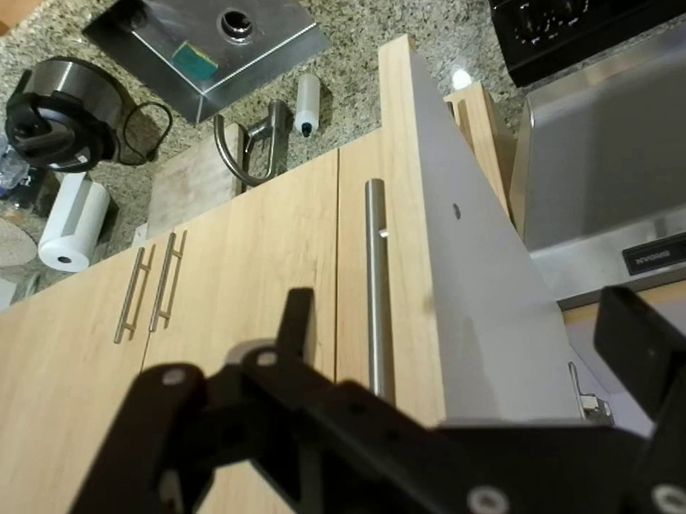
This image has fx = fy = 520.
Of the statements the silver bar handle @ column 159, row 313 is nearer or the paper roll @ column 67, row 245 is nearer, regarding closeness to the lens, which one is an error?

The paper roll is nearer.

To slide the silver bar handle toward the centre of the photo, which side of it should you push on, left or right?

Left.

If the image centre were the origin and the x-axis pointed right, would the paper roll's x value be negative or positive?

Negative.

